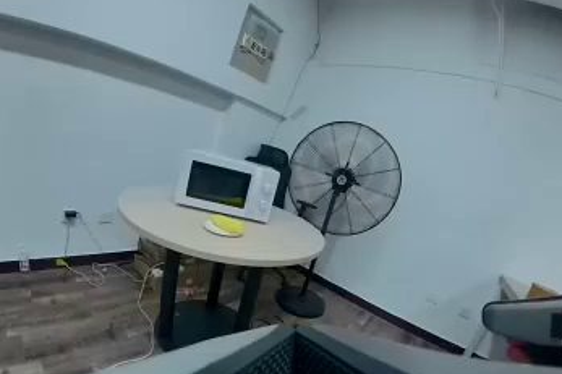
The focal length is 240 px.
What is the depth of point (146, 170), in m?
1.655
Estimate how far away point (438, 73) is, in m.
1.657
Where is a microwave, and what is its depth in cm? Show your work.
Pixel: (212, 182)
Edges: (180, 175), (272, 195)
Apparent size = sqrt((272 - 180)^2 + (195 - 175)^2) = 94 px
Physical size: about 42.2 cm
Distance from the camera = focal length * physical size / apparent size = 240 * 42.2 / 94 = 107.7 cm
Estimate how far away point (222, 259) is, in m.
0.724
